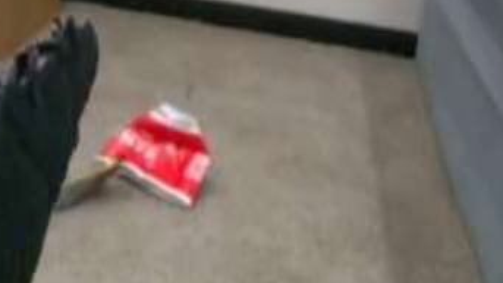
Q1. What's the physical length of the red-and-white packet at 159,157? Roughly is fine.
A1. 0.14m

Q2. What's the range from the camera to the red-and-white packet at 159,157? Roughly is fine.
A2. 1.01m

